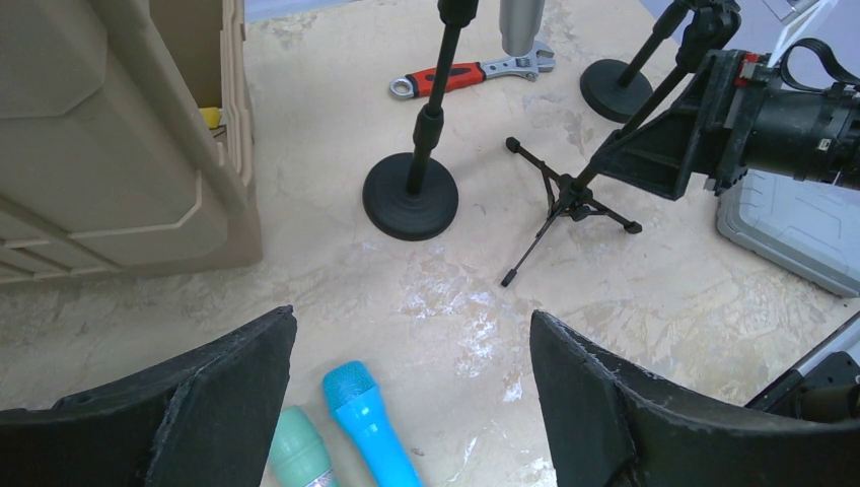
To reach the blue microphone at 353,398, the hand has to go left.
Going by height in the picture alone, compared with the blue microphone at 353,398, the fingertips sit higher.
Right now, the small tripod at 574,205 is 36.7 centimetres from the gripper tips.
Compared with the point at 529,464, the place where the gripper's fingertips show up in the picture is higher.
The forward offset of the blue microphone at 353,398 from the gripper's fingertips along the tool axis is 6.8 centimetres.
